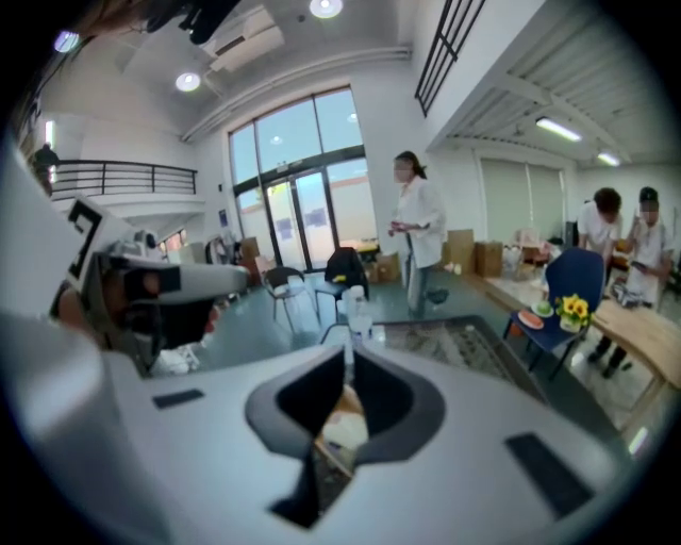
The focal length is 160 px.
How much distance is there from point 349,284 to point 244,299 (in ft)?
8.84

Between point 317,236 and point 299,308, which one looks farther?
point 317,236

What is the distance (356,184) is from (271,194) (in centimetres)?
211.0

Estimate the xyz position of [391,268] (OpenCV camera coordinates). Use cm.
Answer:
(81.4, 2.4, 274.4)

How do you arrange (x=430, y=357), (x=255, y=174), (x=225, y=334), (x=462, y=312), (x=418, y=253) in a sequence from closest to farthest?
(x=430, y=357) < (x=418, y=253) < (x=462, y=312) < (x=225, y=334) < (x=255, y=174)

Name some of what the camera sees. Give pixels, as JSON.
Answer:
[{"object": "holder", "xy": [343, 425]}]

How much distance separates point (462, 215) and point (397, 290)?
7.175 ft

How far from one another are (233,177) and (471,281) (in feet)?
19.70

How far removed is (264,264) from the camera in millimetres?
3716

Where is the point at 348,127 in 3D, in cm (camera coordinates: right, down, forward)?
(8.1, -313.8, 289.0)

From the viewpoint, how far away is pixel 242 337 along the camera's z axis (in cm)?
177.9

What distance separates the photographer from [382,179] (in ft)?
9.55

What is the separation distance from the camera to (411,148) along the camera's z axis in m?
2.63

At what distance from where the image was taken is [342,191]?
333.9 centimetres

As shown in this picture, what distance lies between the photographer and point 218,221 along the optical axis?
11.983 ft

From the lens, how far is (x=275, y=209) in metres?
3.67

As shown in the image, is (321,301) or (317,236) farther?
(317,236)

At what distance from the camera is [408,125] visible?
2.49 meters
